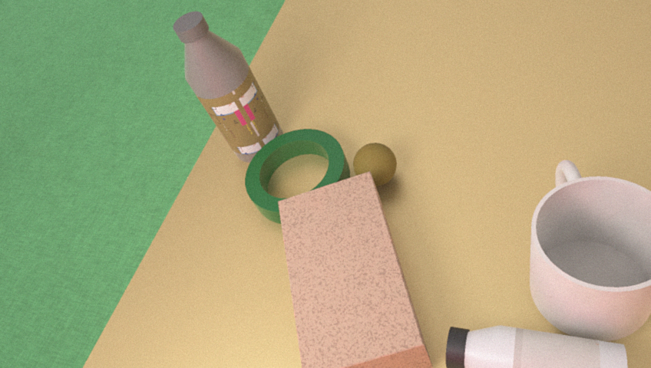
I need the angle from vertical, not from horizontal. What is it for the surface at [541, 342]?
68 degrees
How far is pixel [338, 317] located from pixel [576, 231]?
20.2 cm
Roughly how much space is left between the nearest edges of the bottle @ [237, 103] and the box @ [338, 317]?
11.0 cm
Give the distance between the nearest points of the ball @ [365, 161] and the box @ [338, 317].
1.0 cm
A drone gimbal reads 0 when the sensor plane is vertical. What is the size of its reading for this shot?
49 degrees
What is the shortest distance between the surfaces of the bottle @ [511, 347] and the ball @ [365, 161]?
15.8 cm
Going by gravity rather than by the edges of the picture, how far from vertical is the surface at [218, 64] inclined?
28 degrees
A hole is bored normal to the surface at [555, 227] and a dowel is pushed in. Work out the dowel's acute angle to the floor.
0 degrees
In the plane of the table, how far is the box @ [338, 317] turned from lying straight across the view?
80 degrees
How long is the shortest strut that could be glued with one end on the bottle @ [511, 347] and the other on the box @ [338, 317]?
1.3 cm
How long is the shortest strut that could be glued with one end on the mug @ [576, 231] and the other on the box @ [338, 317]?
9.0 cm
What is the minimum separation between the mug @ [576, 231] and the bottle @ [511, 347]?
0.8 cm
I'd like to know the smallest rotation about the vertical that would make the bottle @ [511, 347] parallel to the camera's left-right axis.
16 degrees
